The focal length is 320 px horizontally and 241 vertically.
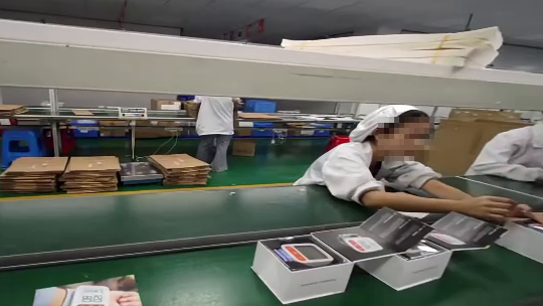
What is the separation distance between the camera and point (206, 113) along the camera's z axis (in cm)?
337.1

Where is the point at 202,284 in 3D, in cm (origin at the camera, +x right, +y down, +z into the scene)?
(-13.0, 33.5, 58.9)

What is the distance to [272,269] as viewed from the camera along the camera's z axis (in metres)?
0.588

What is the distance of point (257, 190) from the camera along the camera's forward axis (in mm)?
1167

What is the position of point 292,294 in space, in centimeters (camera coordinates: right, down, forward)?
(3.5, 33.0, 57.4)

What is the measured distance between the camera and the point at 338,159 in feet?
4.166

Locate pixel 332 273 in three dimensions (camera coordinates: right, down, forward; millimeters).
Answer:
(106, 287, 605)

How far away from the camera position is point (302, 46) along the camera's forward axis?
18.07 inches

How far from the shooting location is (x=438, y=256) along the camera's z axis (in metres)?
0.713

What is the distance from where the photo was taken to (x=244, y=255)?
0.664m

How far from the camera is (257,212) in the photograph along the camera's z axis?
1161mm

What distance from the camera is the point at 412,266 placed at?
2.201 feet
